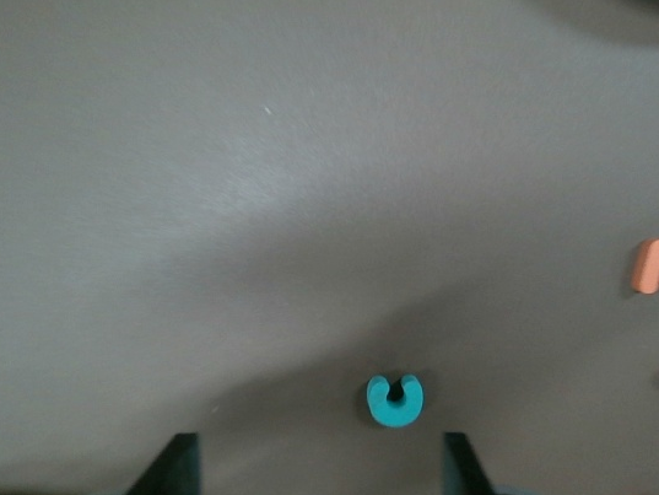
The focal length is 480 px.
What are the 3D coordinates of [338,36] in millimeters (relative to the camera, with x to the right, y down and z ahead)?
(4, -88, 202)

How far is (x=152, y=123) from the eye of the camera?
20.2cm

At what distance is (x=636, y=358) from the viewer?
0.217 m

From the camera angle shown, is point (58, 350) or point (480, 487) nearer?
point (480, 487)

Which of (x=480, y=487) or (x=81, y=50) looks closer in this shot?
(x=480, y=487)

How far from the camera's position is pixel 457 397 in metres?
0.215

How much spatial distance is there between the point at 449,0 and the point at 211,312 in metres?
0.168

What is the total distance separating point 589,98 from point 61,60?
0.735 ft

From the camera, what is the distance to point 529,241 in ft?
0.694

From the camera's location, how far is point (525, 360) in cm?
21.5

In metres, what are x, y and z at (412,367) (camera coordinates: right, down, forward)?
(0.038, 0.055, 0.213)

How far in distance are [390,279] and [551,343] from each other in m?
0.082

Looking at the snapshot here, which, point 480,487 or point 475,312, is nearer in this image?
point 480,487

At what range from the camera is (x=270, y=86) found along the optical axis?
20.3 cm

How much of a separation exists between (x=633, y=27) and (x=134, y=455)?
0.955 ft

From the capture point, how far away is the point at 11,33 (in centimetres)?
19.7

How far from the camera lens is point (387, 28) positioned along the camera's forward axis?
20.3 centimetres

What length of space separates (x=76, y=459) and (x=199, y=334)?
7.7 cm

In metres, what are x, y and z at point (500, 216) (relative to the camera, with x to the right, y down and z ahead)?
(0.076, -0.014, 0.210)

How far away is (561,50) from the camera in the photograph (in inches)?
8.14

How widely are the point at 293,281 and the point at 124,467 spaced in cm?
11.2
